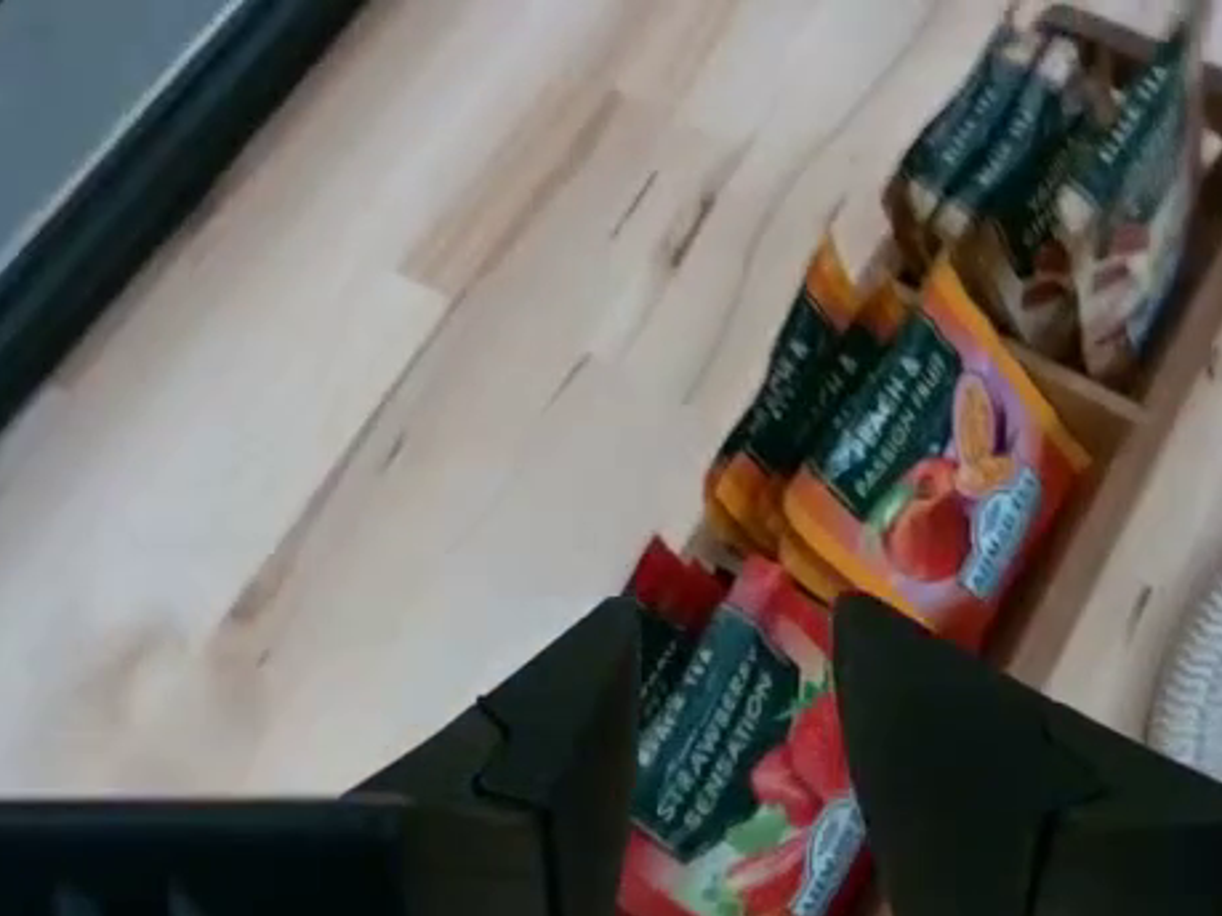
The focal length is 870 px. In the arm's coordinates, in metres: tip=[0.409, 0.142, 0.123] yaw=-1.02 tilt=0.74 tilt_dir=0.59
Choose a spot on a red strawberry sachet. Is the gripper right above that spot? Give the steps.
Red strawberry sachet: at (722, 797)
Going straight down, the gripper lands at: (728, 702)
Offset right in the image ≈ -0.001 m
Offset up in the image ≈ -0.017 m
Image right, in the arm's axes = (cos(yaw), sin(yaw)) = (cos(-1.02), sin(-1.02)) = (0.523, -0.852)
Image up, in the arm's axes = (-sin(yaw), cos(yaw)) = (0.852, 0.523)
Move = offset right × image right + offset up × image up = -0.001 × (0.523, -0.852) + (-0.017) × (0.852, 0.523) = (-0.015, -0.008) m
New position = tip + move = (0.409, 0.142) + (-0.015, -0.008) = (0.394, 0.134) m
Length of the move = √((-0.015)² + (-0.008)²) = 0.017 m
Lined up (within 0.02 m)? 0.017 < 0.02, so yes
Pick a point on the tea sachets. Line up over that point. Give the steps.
Tea sachets: at (925, 480)
Going straight down, the gripper lands at: (728, 702)
Offset right in the image ≈ 0.043 m
Offset up in the image ≈ 0.047 m
Image right, in the arm's axes = (cos(yaw), sin(yaw)) = (cos(-1.02), sin(-1.02)) = (0.523, -0.852)
Image up, in the arm's axes = (-sin(yaw), cos(yaw)) = (0.852, 0.523)
Move = offset right × image right + offset up × image up = 0.043 × (0.523, -0.852) + 0.047 × (0.852, 0.523) = (0.063, -0.012) m
New position = tip + move = (0.409, 0.142) + (0.063, -0.012) = (0.472, 0.130) m
Length of the move = √(0.063² + (-0.012)²) = 0.064 m
Already lined up (within 0.02 m)? 0.064 ≥ 0.02, so no
